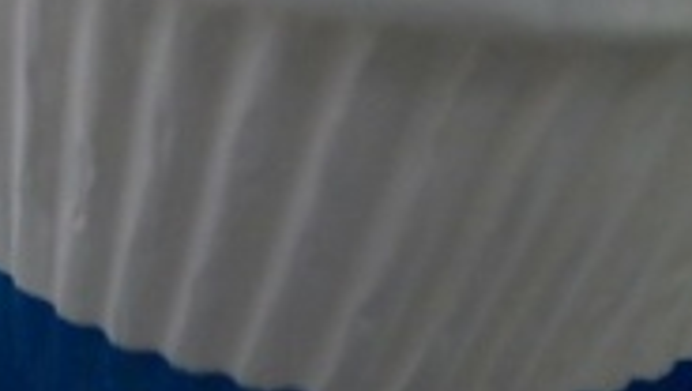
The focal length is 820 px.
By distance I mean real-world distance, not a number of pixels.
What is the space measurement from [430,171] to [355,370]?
1.6cm

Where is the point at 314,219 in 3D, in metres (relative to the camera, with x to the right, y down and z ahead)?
(-0.002, 0.002, 0.053)

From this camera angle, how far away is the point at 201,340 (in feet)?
0.189

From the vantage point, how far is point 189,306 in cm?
5.7

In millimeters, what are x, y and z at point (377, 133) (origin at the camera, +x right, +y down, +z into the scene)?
(2, -4, 50)

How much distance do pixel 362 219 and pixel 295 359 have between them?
0.039 feet

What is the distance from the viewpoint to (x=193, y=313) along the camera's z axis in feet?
0.187

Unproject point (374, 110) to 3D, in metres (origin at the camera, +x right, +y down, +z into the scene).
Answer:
(0.001, -0.005, 0.049)

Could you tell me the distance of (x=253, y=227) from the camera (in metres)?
0.053

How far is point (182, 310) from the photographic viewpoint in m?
0.057

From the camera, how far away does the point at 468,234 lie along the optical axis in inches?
2.14

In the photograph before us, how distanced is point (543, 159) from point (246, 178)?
0.72 inches

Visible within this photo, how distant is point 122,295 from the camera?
0.189 feet

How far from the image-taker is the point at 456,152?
0.051 meters

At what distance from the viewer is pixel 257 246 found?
54mm
